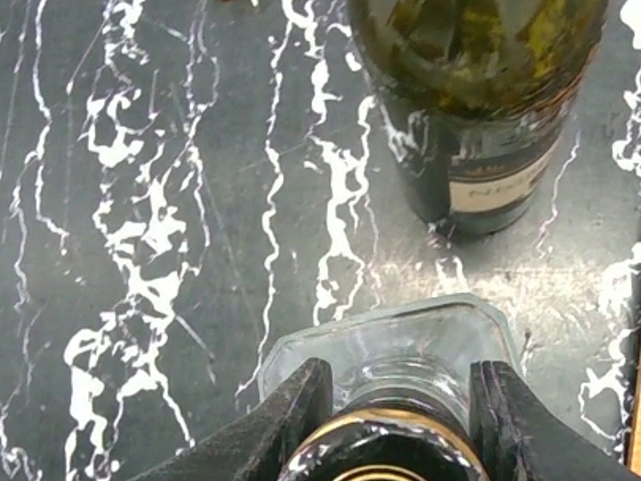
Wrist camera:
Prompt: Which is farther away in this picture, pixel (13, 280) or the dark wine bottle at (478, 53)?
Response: pixel (13, 280)

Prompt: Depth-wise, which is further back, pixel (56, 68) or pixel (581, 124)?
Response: pixel (56, 68)

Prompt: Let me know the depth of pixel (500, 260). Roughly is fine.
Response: 358mm

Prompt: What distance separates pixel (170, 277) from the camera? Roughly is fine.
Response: 393mm

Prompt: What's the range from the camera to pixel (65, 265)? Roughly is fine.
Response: 407mm

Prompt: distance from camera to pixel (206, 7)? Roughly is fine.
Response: 418mm

